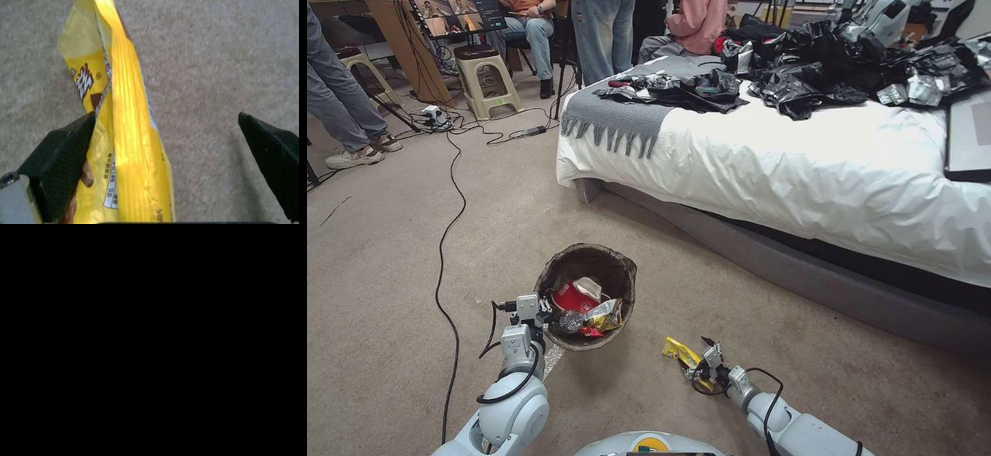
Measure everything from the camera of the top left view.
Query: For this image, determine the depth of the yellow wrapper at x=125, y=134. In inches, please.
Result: Somewhere near 3.2 in.
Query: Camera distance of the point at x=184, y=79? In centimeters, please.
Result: 15.6 cm from the camera.
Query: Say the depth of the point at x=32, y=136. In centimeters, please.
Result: Maybe 12.0 cm.
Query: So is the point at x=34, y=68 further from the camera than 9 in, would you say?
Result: no
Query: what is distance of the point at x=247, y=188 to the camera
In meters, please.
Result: Around 0.119 m.
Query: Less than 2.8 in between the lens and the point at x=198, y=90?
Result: no
